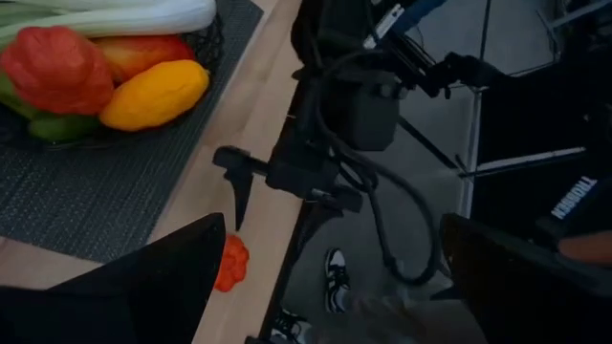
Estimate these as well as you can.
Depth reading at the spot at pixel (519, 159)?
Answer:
225.3 cm from the camera.
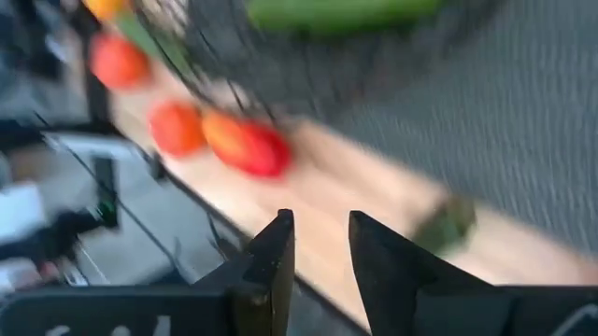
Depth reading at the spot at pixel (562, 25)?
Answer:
18.3 cm from the camera.
